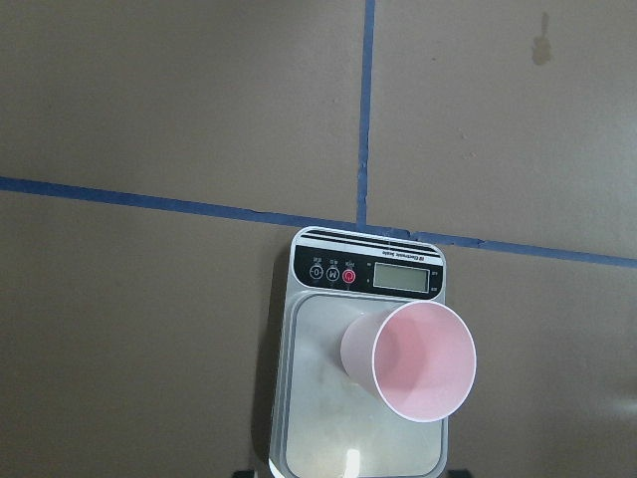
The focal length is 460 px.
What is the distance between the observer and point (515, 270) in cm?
47.5

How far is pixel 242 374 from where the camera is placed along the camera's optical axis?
1.240ft

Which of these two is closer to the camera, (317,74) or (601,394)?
(317,74)

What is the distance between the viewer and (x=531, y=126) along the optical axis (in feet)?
1.661

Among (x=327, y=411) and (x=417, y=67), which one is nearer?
(x=327, y=411)

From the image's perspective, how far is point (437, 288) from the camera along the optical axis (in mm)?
423

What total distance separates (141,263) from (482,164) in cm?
34.3

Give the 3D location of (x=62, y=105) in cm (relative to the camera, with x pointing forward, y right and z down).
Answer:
(36.1, -20.1, -10.7)

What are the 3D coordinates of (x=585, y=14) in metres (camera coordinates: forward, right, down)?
(0.554, 0.321, -0.274)

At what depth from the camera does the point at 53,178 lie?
13.89 inches

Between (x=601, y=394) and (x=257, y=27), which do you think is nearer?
(x=257, y=27)

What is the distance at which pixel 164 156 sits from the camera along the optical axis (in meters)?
0.381

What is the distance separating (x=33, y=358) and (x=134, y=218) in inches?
4.87

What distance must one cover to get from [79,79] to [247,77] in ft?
0.445

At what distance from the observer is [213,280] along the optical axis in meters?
0.380

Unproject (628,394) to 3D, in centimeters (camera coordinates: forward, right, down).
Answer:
(50.2, 33.8, 16.7)

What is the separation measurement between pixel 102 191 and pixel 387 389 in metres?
0.272

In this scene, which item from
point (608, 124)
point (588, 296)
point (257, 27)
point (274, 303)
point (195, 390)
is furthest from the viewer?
point (608, 124)

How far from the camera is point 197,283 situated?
0.376 meters

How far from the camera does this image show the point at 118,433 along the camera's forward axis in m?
0.345

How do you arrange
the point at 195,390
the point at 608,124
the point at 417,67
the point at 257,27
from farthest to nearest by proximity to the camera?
the point at 608,124
the point at 417,67
the point at 257,27
the point at 195,390

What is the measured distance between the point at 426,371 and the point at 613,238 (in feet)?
1.058

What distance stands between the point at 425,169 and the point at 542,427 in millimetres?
283
